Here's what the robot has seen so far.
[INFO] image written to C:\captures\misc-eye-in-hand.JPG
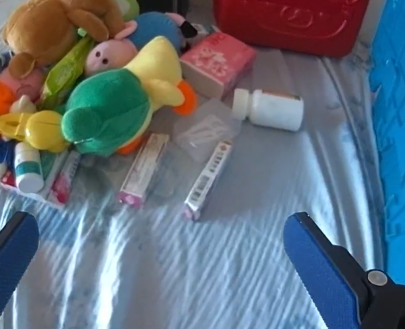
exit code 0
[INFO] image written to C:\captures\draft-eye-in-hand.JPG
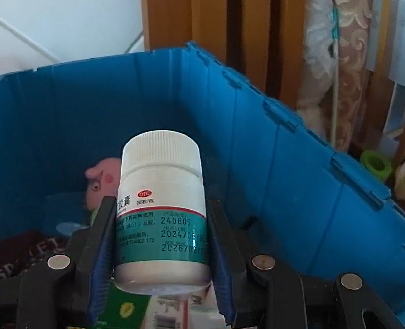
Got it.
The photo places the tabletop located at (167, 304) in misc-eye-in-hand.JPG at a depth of 283 mm.
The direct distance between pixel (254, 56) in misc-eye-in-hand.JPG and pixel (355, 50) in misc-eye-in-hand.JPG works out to 312 mm.
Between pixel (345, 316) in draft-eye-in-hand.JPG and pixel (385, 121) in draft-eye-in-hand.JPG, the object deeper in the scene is pixel (385, 121) in draft-eye-in-hand.JPG.
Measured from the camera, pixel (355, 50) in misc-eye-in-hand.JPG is 591 mm away.
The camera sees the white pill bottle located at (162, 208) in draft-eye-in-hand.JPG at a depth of 96 mm.
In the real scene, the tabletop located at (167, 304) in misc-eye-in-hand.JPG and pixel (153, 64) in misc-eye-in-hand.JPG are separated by 276 mm, point to point.
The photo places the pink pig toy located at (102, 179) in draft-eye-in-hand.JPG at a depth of 560 mm.
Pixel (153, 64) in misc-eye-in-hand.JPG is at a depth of 348 mm.
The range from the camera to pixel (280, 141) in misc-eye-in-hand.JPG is 413 mm.
